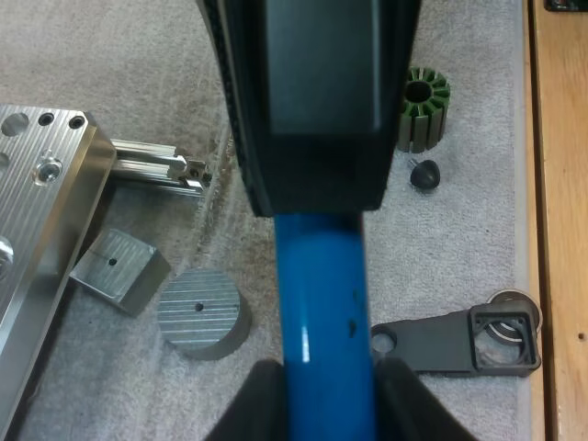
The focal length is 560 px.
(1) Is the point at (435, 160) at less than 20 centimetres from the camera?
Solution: No.
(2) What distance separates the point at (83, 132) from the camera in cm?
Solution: 35.0
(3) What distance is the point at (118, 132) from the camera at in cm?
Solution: 42.0
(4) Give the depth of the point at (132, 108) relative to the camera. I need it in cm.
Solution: 42.8
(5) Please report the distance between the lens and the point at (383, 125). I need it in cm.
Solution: 8.6
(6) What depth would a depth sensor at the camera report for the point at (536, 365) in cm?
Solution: 29.3
